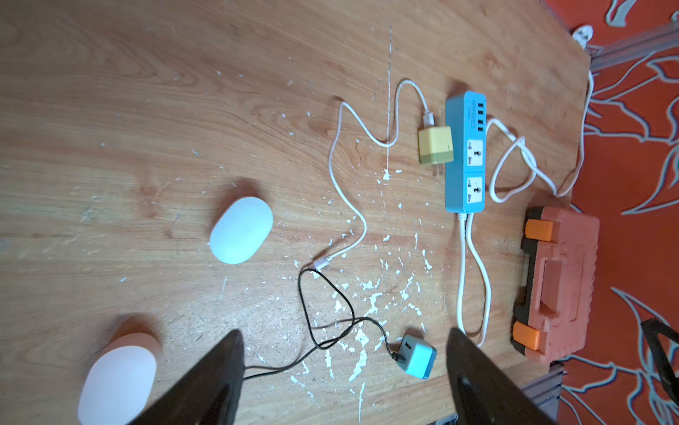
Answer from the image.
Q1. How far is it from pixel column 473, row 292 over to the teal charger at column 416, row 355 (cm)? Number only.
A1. 16.1

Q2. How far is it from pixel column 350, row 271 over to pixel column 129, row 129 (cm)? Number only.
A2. 24.4

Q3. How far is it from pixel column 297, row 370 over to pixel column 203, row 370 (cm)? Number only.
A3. 23.2

